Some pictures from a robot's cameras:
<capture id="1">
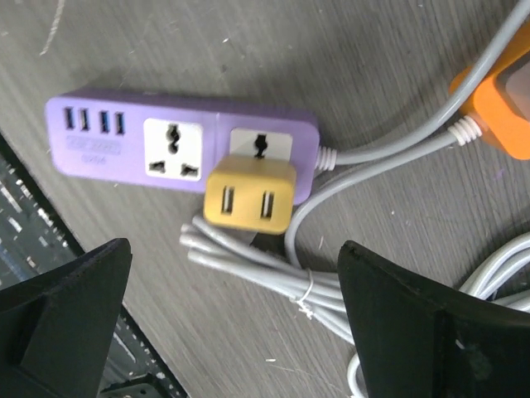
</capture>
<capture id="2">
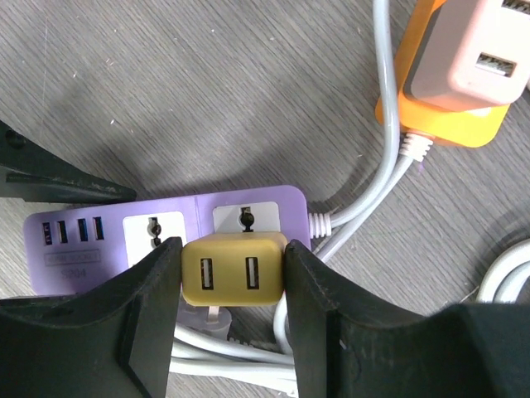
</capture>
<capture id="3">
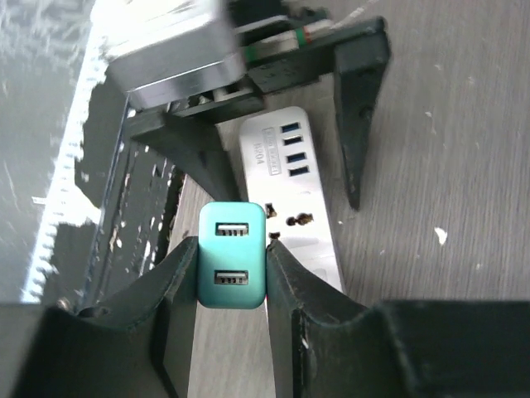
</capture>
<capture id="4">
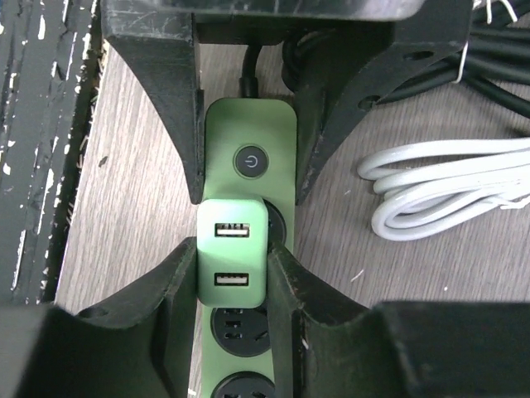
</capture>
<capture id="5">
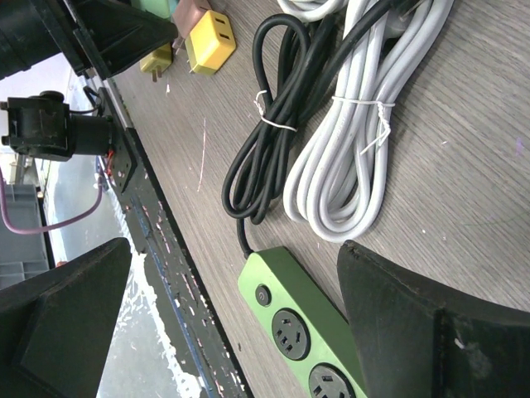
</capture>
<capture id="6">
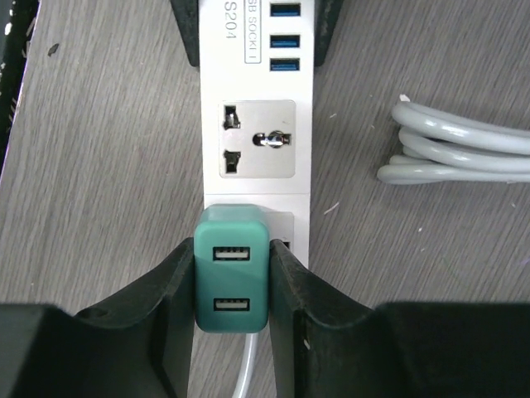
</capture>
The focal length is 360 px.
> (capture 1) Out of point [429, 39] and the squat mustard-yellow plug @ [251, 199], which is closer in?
The squat mustard-yellow plug @ [251, 199] is in front.
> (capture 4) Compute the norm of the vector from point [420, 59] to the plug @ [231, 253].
Just about 8.5 centimetres.
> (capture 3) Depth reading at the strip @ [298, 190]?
Somewhere near 23.4 centimetres.
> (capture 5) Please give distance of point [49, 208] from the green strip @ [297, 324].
Roughly 97.1 centimetres.
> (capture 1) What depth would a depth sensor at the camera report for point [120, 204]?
25.4 centimetres, roughly.
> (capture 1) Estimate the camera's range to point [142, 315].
29.8 centimetres or so.
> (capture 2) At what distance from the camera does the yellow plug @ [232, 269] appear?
Somewhere near 13.1 centimetres.
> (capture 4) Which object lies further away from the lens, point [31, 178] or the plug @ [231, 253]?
Point [31, 178] is further.
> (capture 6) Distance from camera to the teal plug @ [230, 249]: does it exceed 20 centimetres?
no
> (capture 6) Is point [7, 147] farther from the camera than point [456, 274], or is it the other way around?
Point [456, 274].
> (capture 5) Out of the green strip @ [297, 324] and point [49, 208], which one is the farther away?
Point [49, 208] sits farther back.
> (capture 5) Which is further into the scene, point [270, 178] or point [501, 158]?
Point [270, 178] lies farther out.
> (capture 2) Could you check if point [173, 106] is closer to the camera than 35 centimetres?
yes
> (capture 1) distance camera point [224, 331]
29.6 centimetres from the camera.
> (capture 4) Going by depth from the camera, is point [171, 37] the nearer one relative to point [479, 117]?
yes
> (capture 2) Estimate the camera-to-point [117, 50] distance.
Its depth is about 19.9 centimetres.
